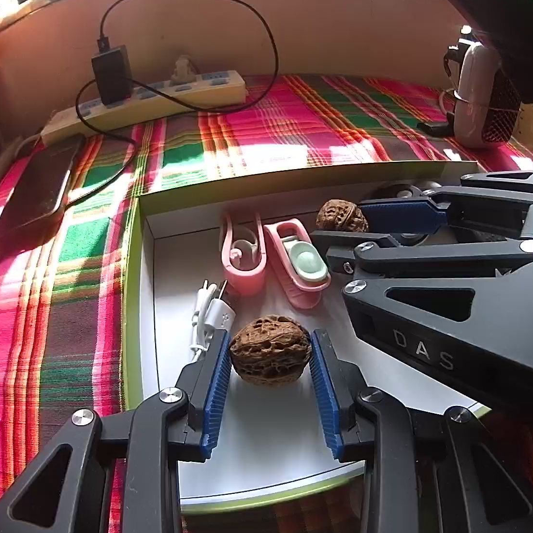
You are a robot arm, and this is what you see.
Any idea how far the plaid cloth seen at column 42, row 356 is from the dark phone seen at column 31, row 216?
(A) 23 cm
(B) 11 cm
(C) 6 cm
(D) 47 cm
(B) 11 cm
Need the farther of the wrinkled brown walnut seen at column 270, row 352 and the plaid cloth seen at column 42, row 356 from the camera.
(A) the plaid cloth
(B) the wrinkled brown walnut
(A) the plaid cloth
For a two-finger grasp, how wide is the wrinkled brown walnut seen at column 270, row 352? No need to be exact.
3 cm.
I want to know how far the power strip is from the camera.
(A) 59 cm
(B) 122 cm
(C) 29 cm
(C) 29 cm
